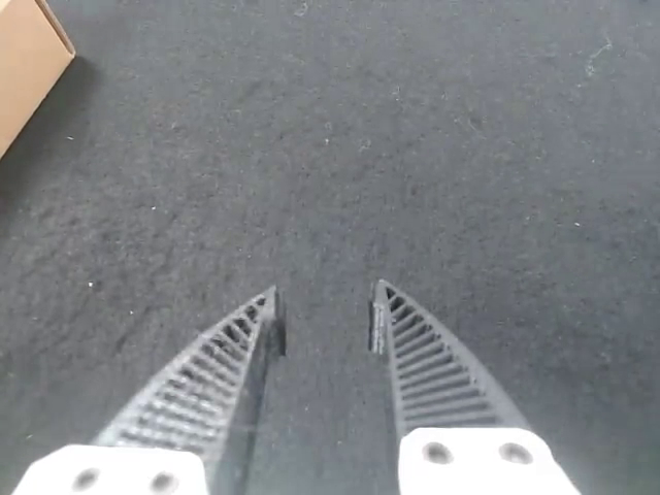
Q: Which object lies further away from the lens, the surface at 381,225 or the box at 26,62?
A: the box at 26,62
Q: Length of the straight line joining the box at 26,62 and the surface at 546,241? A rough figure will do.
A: 27cm
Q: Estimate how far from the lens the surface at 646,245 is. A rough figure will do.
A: 19cm
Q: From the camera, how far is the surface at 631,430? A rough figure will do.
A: 16cm
